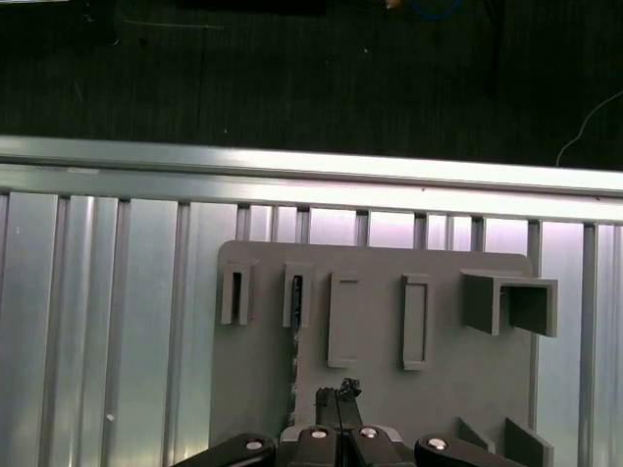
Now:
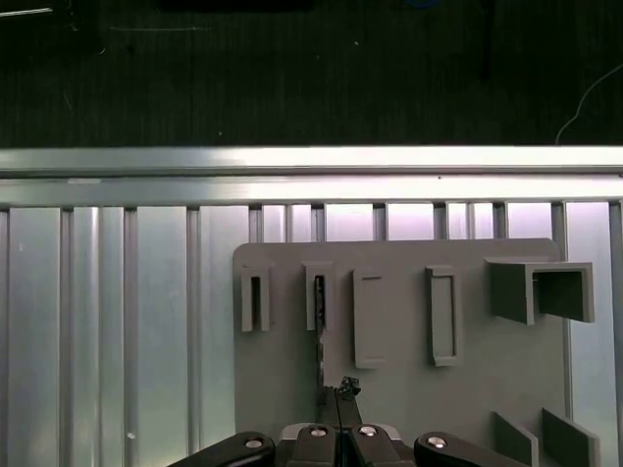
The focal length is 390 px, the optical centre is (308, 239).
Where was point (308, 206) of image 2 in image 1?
[294, 208]
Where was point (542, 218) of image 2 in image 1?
[518, 234]
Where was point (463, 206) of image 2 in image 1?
[443, 218]
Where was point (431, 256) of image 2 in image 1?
[408, 264]
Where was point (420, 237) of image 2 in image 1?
[399, 246]
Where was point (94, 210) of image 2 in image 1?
[90, 199]
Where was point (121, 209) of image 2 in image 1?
[115, 200]
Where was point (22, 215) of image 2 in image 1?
[21, 199]
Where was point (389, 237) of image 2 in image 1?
[370, 244]
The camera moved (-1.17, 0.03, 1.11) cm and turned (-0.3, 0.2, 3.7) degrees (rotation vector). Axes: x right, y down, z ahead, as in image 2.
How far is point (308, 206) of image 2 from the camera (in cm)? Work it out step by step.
In image 1: (294, 208)
Lens distortion: small
Without the rotation = (294, 208) rotated by (0.3, -0.2, -3.7) degrees = (291, 207)
Disparity in x = 291 − 308 = -17 px
Pixels from centre = 291 − 308 = -17 px
Depth = (focal length × move right − pixels from centre × move ahead) / disparity = (390 × (-1.17) − (-17) × 1.11) / (-17) = (-456.3 − (-18.87)) / (-17) = -437.43 / (-17) = 25.7 cm
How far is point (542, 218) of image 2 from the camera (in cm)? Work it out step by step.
In image 1: (518, 234)
Lens distortion: small
Without the rotation = (518, 234) rotated by (0.3, -0.2, -3.7) degrees = (515, 218)
Disparity in x = 515 − 542 = -27 px
Pixels from centre = 515 − 308 = 207 px
Depth = (focal length × move right − pixels from centre × move ahead) / disparity = (390 × (-1.17) − 207 × 1.11) / (-27) = (-456.3 − 229.77) / (-27) = -686.07 / (-27) = 25.4 cm
